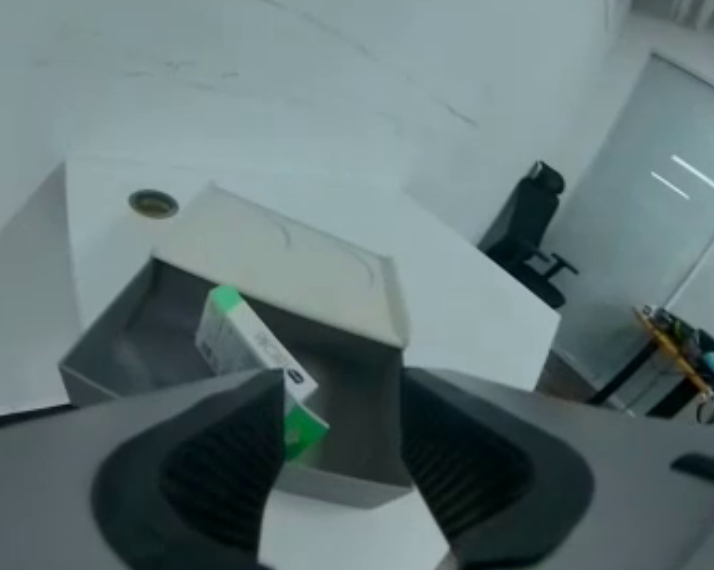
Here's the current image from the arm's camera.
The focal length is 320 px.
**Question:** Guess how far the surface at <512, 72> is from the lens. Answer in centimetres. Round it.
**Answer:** I'd estimate 86 cm.

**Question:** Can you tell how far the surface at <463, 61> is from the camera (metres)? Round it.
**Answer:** The surface at <463, 61> sits about 0.67 m away.

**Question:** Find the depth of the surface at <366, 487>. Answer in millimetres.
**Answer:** 185 mm or so.

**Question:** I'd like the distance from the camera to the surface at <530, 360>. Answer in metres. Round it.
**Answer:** It's 0.50 m away.

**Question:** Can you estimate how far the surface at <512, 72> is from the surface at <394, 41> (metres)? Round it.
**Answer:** I get 0.62 m.

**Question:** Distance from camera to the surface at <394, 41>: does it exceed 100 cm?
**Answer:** Nope

